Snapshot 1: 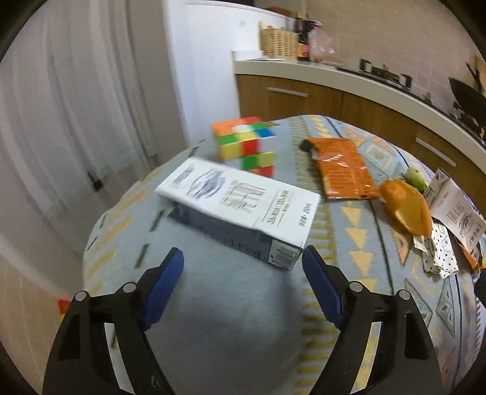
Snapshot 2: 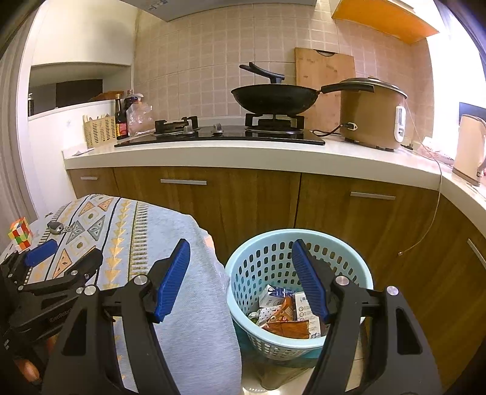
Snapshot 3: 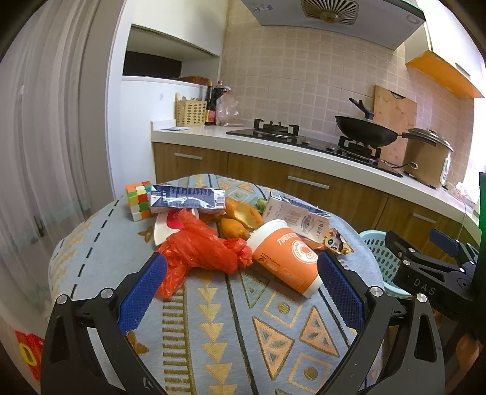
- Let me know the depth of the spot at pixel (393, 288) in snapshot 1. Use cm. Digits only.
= 11.5
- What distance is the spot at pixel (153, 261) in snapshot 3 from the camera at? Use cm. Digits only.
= 9.0
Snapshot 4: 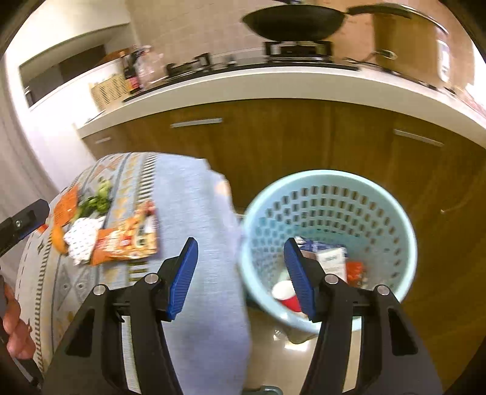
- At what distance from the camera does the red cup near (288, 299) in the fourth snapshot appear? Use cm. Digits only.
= 31.8
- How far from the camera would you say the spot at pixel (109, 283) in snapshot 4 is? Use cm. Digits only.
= 16.9
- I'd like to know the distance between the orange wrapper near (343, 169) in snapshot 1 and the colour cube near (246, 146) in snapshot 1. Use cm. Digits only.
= 11.9
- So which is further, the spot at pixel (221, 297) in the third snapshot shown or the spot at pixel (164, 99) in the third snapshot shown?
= spot at pixel (164, 99) in the third snapshot shown
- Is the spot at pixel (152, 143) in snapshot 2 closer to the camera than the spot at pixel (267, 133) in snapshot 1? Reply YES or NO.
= NO
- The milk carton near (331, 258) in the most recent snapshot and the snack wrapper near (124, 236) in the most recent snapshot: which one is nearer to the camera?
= snack wrapper
